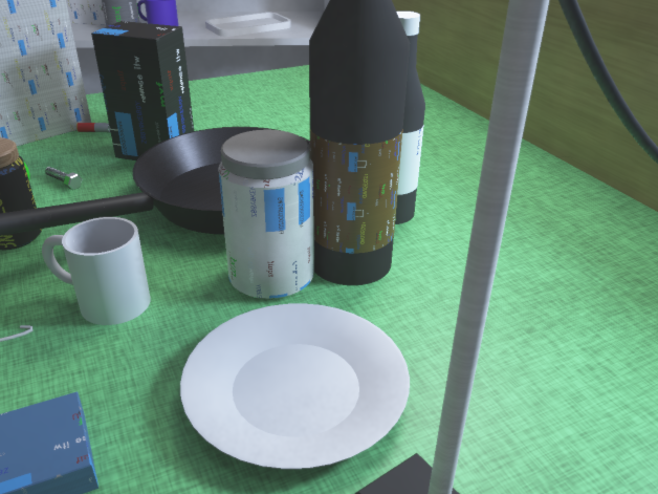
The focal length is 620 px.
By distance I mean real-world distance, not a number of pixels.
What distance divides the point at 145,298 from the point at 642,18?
2.113 feet

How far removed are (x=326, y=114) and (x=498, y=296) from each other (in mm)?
251

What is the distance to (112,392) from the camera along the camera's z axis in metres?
0.507

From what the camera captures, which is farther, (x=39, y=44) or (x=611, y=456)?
(x=39, y=44)

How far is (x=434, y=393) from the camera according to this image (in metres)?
0.511

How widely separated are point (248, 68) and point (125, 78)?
114.8 centimetres

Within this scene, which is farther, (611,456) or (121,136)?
(121,136)

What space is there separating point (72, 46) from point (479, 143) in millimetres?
621

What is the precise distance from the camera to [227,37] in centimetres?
158.5

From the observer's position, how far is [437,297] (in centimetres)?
62.1

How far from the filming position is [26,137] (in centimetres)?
92.1

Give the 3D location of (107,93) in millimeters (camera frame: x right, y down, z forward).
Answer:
(-297, -205, 834)

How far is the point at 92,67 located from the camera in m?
1.875

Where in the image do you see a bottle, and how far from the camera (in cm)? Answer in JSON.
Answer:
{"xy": [356, 123], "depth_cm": 54.1}

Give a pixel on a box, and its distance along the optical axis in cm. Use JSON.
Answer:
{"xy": [25, 460], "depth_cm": 41.7}

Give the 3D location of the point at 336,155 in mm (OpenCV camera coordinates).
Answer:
(7, -82, 562)

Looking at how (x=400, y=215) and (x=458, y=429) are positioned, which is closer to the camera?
(x=458, y=429)

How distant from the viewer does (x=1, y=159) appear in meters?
0.634

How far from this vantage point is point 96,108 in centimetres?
105.1

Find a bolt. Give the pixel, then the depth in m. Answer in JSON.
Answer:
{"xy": [67, 179], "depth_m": 0.795}
